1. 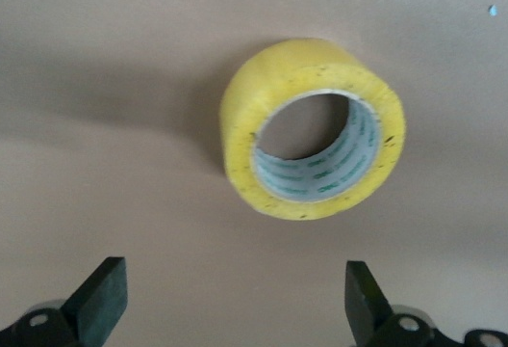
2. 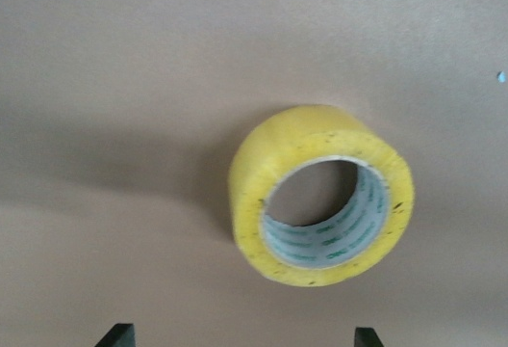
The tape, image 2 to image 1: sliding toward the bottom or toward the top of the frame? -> Toward the top
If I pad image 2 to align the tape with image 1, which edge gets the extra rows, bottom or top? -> Bottom
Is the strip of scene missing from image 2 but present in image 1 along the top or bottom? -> Bottom
